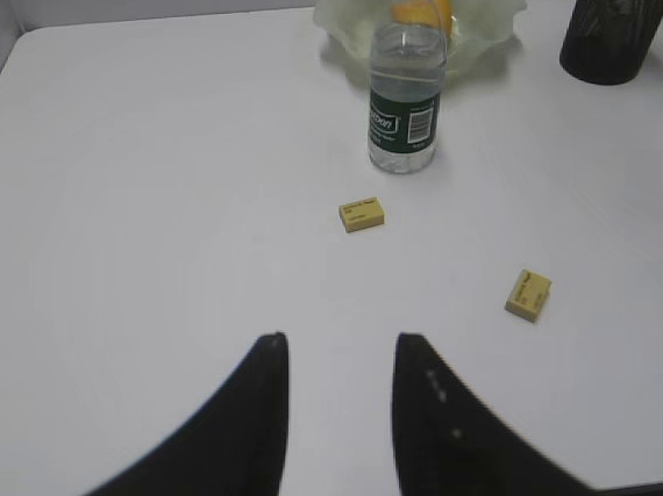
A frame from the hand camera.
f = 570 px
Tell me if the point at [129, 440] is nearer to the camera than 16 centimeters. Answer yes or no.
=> no
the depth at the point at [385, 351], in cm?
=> 39.0 centimeters
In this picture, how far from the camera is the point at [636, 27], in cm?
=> 52.3 centimeters
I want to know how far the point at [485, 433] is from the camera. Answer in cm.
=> 8.2 centimeters
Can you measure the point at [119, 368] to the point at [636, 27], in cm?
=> 52.7 centimeters
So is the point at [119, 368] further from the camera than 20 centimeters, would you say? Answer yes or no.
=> yes
